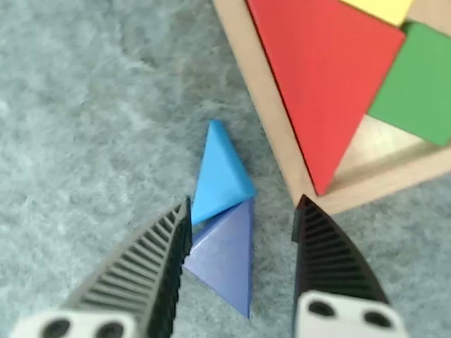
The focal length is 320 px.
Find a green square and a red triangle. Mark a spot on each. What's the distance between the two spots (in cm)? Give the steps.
Green square: pixel (412, 101), depth ≈ 11.7 cm
Red triangle: pixel (331, 53), depth ≈ 11.1 cm
Offset across the image ≈ 3.5 cm
Depth offset = 11.7 - 11.1 = 0.6 cm
Distance = sqrt(offset across the image^2 + depth offset^2) = sqrt(3.5^2 + 0.6^2) = 3.6 cm
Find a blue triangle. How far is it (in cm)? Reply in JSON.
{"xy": [224, 184], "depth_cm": 12.2}
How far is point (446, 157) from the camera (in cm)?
12.2
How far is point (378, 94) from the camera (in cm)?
11.6
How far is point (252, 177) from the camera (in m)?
0.132
